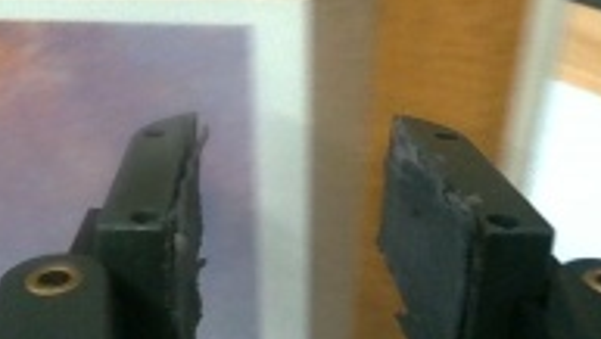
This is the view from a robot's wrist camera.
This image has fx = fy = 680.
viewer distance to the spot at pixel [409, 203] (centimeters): 9.5
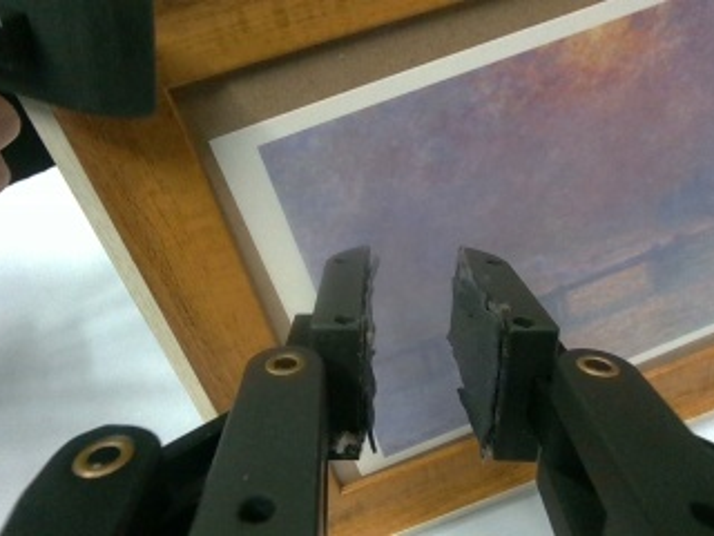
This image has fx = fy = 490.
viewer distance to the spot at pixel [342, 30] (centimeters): 11.3
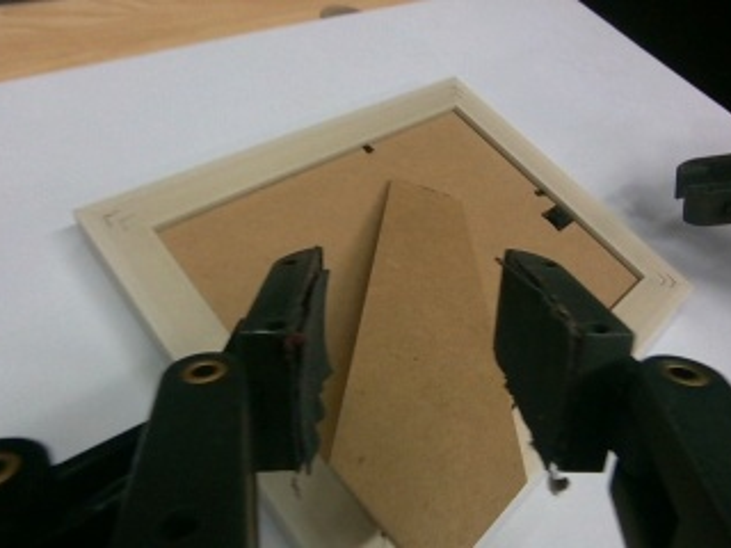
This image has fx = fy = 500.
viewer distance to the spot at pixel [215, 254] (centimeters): 22.3
